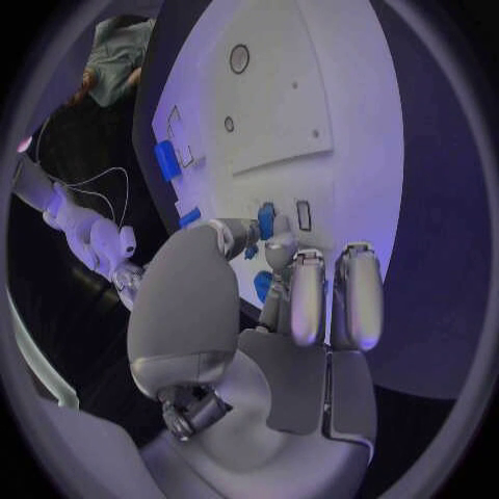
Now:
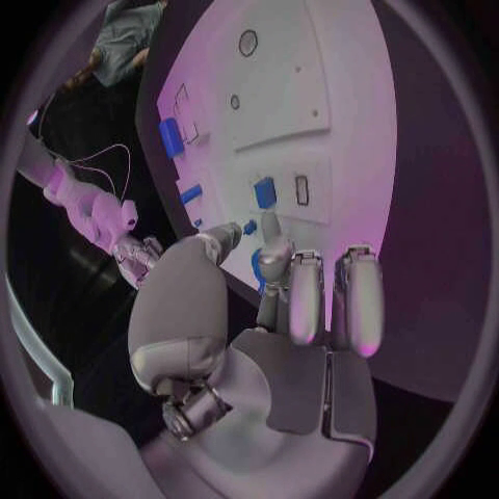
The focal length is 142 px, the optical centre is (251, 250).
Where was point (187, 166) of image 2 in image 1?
[185, 190]
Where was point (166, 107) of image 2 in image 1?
[161, 129]
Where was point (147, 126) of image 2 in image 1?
[143, 147]
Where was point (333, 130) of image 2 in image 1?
[335, 151]
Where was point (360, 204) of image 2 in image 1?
[365, 226]
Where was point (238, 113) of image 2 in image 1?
[233, 135]
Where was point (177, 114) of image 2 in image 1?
[171, 137]
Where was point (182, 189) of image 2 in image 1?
[181, 213]
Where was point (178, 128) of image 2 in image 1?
[173, 151]
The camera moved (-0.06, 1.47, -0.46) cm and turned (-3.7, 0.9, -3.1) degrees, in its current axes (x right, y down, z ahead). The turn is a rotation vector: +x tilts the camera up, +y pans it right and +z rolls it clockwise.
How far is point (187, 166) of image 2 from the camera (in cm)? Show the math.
Same point in image 1: (185, 190)
Lens distortion: too large to triangulate
Depth ≈ 24.2 cm
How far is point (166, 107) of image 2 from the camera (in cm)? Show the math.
Same point in image 1: (161, 129)
Lens distortion: too large to triangulate
Depth ≈ 18.9 cm
